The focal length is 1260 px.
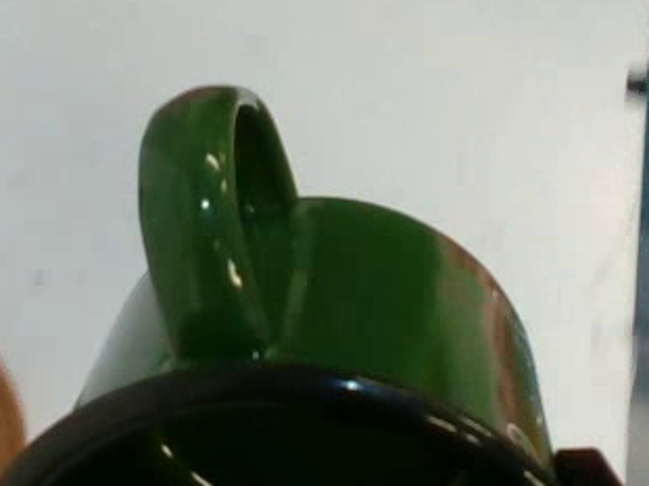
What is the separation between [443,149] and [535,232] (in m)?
0.06

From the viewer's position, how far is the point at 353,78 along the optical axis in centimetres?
56.1

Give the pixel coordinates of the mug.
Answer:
(345, 345)

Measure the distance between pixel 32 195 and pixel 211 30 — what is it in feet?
0.37

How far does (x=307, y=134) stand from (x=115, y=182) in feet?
0.28

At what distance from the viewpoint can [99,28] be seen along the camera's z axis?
56.8cm

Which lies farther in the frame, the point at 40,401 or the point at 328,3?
the point at 328,3

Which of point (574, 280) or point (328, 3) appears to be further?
point (328, 3)

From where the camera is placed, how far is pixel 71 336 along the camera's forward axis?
0.49 m

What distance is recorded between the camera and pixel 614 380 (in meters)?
0.49

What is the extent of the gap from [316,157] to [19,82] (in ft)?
0.44

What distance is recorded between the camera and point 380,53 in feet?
1.86

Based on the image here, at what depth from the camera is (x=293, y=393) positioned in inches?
5.26

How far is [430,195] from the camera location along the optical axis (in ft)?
1.74

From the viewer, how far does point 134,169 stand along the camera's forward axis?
0.53 metres

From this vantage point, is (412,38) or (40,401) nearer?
(40,401)

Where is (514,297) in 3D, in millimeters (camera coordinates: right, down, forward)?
(76, 22, 507)

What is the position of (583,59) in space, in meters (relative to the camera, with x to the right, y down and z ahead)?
(0.115, -0.082, 0.568)
